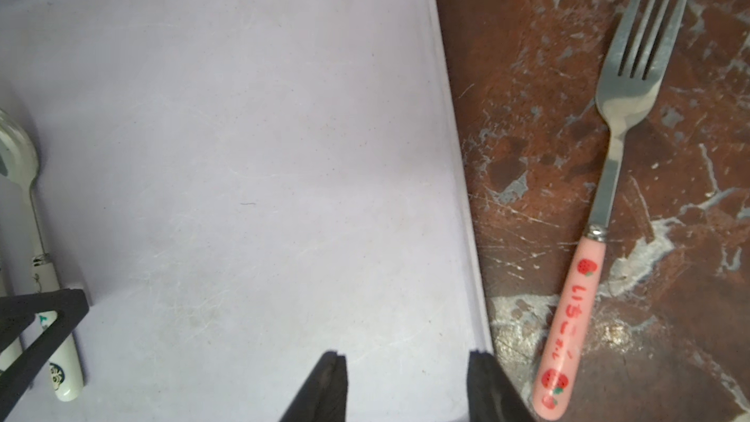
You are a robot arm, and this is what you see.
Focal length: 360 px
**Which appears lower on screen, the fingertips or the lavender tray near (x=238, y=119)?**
the fingertips

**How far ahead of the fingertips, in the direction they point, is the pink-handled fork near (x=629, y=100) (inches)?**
3.3 inches

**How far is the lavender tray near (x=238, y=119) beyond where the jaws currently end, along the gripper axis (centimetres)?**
11.8 centimetres

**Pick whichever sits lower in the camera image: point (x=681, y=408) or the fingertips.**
point (x=681, y=408)

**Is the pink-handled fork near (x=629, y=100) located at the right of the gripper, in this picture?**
yes

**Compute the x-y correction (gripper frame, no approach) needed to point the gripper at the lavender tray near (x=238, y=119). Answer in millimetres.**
left by 93 millimetres and up by 21 millimetres

